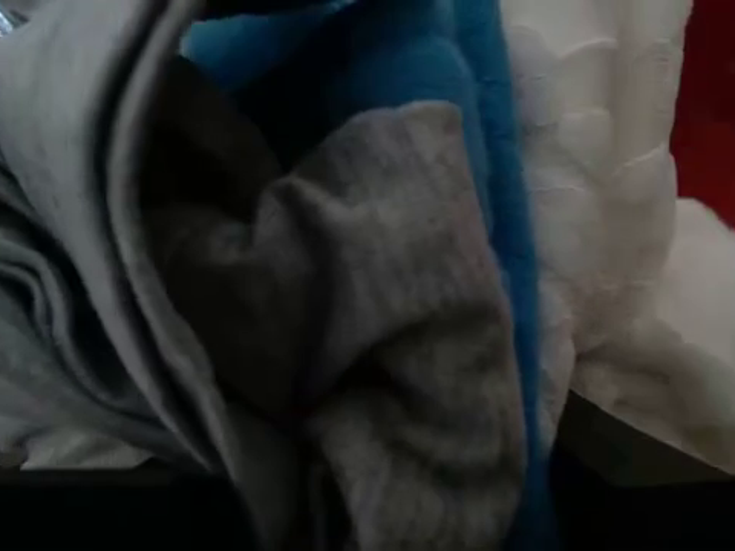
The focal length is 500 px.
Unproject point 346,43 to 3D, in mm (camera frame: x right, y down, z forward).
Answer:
(-3, -35, 76)

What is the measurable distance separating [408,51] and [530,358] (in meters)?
0.048

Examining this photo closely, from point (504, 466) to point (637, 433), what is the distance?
20mm

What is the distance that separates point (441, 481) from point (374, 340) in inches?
0.79

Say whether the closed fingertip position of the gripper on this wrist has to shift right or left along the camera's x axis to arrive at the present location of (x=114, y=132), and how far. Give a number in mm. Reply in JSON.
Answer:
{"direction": "left", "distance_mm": 37}

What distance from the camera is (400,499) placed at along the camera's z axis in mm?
64

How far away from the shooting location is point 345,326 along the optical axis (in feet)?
0.222

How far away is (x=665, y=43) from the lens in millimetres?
100

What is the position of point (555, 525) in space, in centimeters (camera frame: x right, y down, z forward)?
(2.6, 3.4, 6.9)

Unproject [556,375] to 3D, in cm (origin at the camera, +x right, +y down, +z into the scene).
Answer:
(2.8, 1.5, 7.6)

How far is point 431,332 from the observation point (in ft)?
0.217

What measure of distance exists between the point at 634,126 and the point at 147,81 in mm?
90

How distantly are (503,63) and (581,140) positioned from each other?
24 millimetres

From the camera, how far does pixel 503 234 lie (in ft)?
0.246

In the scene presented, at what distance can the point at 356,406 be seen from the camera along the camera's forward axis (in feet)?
0.227

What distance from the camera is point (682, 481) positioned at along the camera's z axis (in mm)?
51

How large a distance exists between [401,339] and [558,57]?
5.8cm

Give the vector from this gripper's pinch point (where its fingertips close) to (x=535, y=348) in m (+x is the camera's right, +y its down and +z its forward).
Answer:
(0.020, -0.009, -0.035)

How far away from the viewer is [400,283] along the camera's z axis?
0.066 metres

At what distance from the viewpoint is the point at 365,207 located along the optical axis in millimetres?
67

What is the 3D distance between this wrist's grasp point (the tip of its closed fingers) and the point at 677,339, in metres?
0.068
